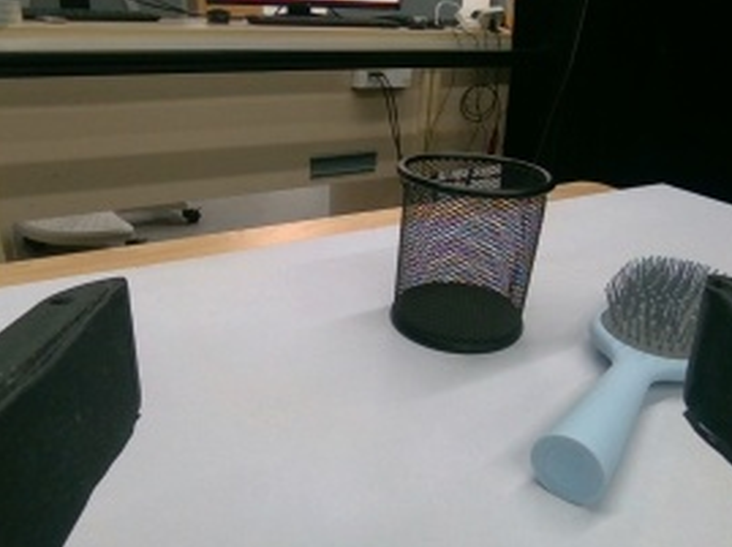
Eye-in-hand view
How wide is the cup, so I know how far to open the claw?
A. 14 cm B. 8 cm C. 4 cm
B
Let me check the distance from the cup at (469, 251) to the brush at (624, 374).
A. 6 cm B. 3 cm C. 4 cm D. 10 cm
D
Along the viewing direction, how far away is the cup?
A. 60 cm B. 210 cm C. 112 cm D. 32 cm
D
